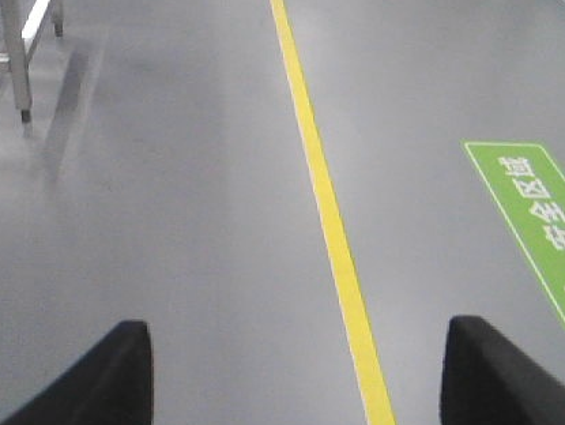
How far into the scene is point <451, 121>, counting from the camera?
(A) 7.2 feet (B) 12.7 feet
A

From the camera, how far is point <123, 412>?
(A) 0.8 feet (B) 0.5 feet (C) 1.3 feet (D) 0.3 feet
D

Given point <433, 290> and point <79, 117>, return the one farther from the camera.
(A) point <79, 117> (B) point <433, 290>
A

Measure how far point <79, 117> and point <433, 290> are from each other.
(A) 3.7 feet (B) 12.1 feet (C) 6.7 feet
A

